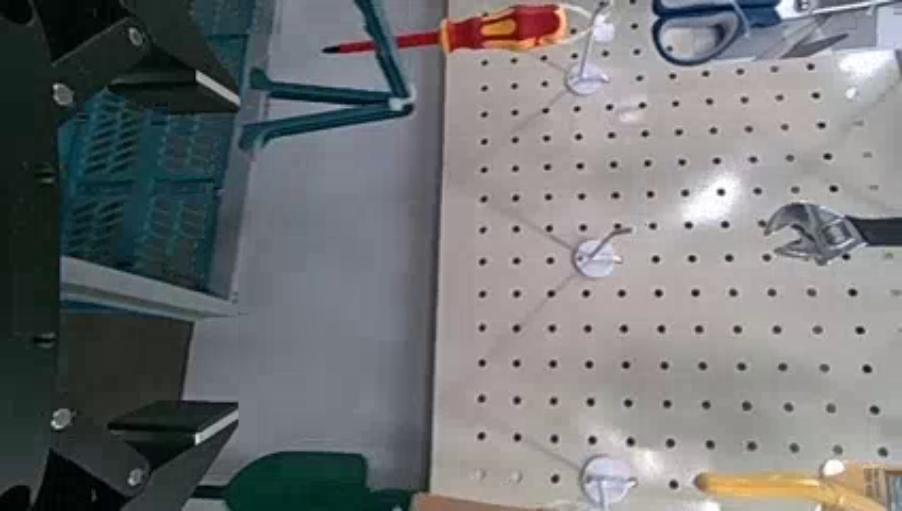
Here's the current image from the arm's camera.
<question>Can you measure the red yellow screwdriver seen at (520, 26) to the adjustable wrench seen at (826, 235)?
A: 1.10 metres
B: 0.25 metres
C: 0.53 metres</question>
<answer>B</answer>
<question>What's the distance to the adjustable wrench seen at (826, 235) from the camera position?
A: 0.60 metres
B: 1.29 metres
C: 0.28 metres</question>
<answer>C</answer>
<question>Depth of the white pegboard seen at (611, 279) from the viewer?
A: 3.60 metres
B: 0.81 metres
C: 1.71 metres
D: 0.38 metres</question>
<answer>D</answer>
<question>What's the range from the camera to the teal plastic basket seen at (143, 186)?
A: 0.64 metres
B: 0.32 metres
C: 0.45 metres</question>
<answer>B</answer>
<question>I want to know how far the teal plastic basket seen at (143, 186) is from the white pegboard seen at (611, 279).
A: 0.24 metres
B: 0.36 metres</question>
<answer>B</answer>
